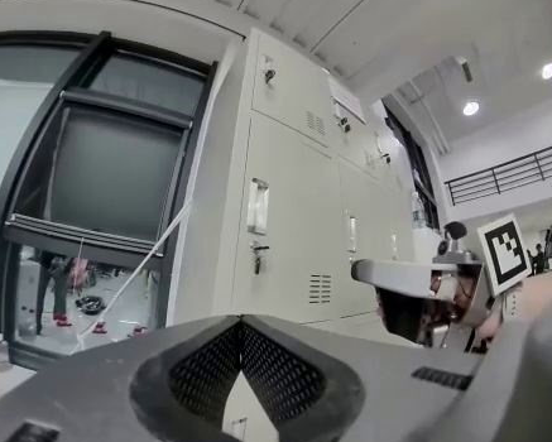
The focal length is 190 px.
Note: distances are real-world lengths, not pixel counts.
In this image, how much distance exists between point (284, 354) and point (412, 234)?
1021 mm

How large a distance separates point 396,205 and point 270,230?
672mm

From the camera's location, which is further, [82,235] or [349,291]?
[82,235]

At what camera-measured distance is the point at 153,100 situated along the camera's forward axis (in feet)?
3.48

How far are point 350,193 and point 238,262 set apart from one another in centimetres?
40.5

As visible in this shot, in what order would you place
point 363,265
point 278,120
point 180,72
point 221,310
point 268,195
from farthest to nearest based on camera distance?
point 180,72 → point 278,120 → point 268,195 → point 221,310 → point 363,265

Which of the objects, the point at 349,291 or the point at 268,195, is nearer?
the point at 268,195

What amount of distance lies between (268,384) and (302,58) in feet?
2.99

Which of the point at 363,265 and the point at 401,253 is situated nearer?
the point at 363,265

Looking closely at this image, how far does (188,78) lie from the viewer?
1.25 meters

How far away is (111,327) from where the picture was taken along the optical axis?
35.13 inches

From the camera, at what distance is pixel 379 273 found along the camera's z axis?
181 mm

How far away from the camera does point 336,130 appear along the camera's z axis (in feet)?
1.98

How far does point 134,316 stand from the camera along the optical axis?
98.7 centimetres

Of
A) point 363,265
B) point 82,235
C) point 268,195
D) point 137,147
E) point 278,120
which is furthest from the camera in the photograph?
point 137,147

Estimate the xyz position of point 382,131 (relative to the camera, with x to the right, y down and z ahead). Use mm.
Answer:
(563, -451, 901)

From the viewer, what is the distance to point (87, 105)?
69.2 centimetres

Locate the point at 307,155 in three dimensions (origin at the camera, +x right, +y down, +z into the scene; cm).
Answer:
(8.4, -16.6, 47.7)

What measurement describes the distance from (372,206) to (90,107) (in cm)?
157.9

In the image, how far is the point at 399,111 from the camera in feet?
13.37

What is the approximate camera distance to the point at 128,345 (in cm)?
6.0

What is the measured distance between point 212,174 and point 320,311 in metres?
0.41

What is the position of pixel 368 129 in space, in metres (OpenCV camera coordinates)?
(0.421, -0.399, 0.781)
